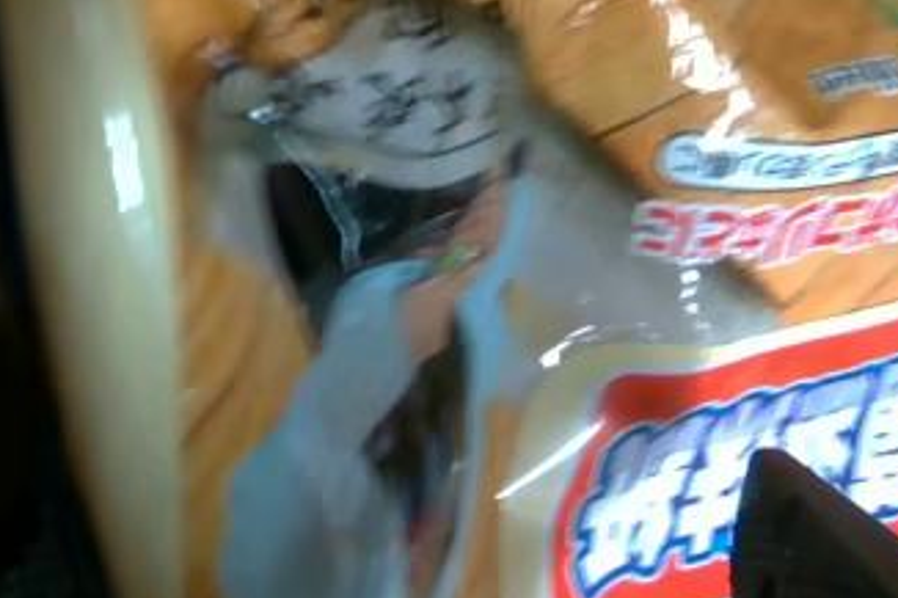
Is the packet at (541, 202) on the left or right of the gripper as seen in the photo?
right

